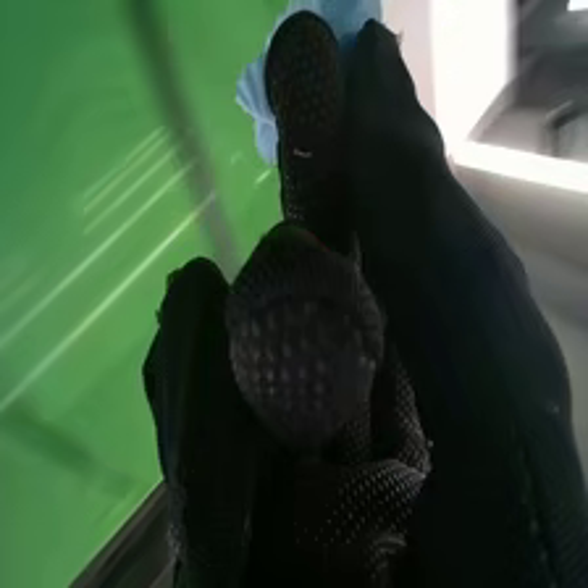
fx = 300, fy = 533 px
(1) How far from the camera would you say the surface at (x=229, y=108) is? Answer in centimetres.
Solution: Roughly 113.0 cm from the viewpoint.
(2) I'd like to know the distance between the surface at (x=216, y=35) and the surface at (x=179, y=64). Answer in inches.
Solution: About 5.7 in.
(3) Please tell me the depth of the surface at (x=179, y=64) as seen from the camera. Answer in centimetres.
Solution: That's 101.0 cm.
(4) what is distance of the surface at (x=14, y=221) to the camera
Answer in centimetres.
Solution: Its depth is about 85.1 cm.
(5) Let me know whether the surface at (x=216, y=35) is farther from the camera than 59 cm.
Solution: Yes.
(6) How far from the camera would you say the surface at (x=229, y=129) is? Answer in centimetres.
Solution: It's roughly 114.4 cm from the lens.
